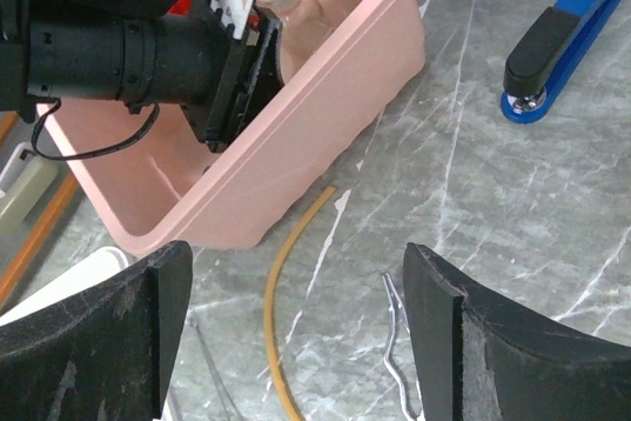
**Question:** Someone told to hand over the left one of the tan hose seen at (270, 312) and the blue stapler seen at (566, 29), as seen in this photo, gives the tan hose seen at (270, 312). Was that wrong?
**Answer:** no

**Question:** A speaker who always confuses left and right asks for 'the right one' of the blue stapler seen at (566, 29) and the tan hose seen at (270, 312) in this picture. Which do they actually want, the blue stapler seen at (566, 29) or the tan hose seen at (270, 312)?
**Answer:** the tan hose

